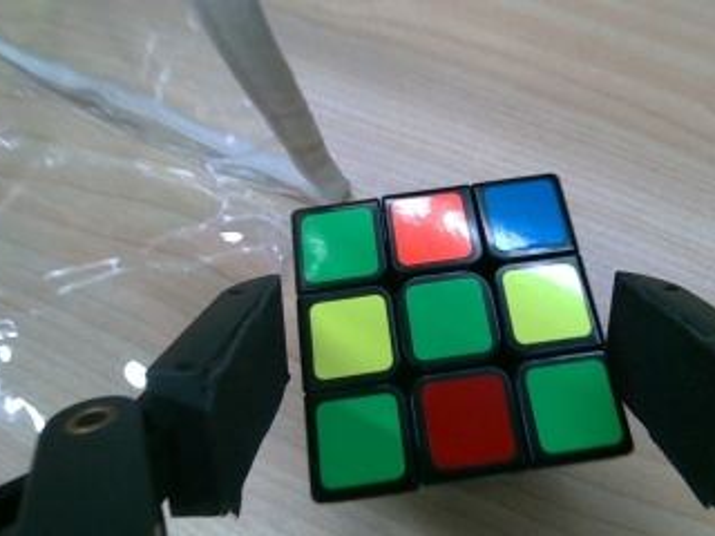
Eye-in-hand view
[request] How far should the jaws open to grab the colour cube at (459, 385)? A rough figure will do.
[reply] 5 cm
